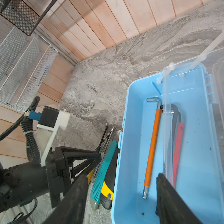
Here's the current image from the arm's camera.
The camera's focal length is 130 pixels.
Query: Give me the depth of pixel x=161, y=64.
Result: 35.5 centimeters
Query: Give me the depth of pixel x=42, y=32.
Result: 69.1 centimeters
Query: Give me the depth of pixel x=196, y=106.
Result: 24.7 centimeters
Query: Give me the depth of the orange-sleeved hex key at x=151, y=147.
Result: 26.7 centimeters
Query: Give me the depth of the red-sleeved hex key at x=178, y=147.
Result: 23.5 centimeters
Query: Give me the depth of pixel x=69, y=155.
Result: 22.9 centimeters
